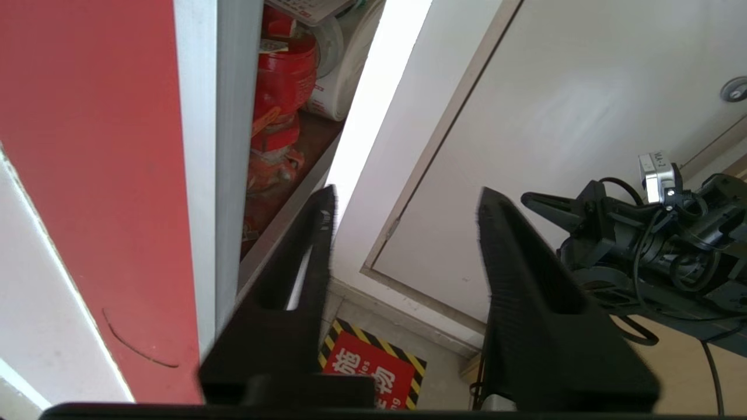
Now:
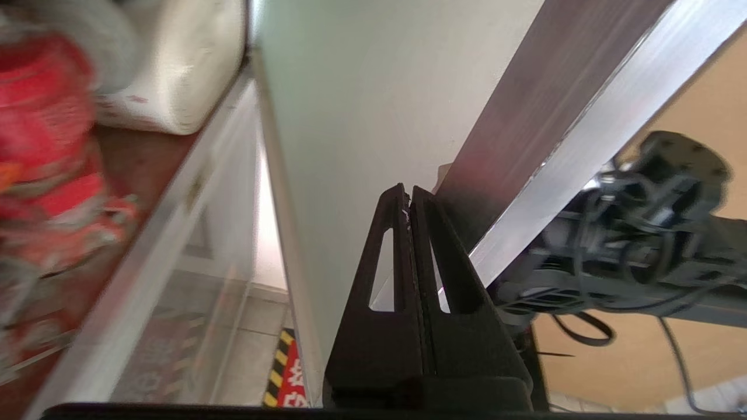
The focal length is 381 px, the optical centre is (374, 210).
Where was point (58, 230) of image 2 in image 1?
[264, 162]
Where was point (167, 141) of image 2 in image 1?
[320, 124]
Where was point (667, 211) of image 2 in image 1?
[718, 233]
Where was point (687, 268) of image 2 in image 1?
[729, 288]
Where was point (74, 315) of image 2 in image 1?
[257, 223]
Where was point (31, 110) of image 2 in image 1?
[293, 79]
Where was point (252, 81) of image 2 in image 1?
hidden
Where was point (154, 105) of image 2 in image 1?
[329, 95]
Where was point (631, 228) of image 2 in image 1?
[685, 244]
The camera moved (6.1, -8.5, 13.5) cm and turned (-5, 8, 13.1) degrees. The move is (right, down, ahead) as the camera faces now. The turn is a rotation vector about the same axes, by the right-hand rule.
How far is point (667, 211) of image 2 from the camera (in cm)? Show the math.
Same point in image 1: (718, 233)
Lens distortion: small
With the camera's turn undone = (718, 233) rotated by (5, -8, -13.1) degrees = (627, 134)
Disparity in y = 134 - 211 = -77 px
Pixels from centre = 134 - 210 = -76 px
Depth = (focal length * move down - pixels from centre * move ahead) / disparity = (381 * (-8.5) - (-76) * 13.5) / (-77) = (-3238.5 - (-1026)) / (-77) = -2212.5 / (-77) = 28.7 cm
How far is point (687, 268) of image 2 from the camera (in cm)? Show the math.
Same point in image 1: (729, 288)
Lens distortion: small
With the camera's turn undone = (729, 288) rotated by (5, -8, -13.1) degrees = (643, 180)
Disparity in y = 180 - 268 = -88 px
Pixels from centre = 180 - 210 = -30 px
Depth = (focal length * move down - pixels from centre * move ahead) / disparity = (381 * (-8.5) - (-30) * 13.5) / (-88) = (-3238.5 - (-405)) / (-88) = -2833.5 / (-88) = 32.2 cm
